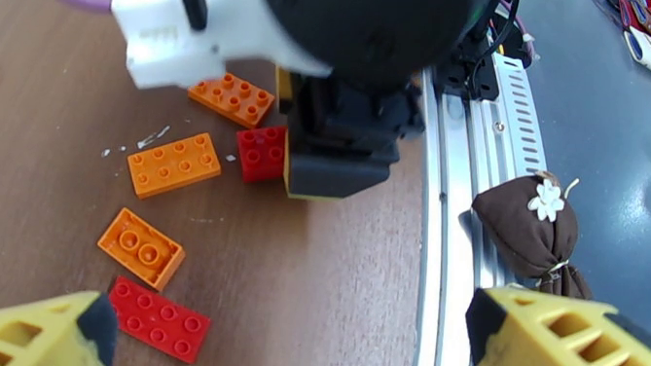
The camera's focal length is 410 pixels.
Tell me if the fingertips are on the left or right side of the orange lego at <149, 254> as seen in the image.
right
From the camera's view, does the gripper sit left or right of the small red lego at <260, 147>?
right
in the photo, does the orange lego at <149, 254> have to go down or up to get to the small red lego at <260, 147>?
up
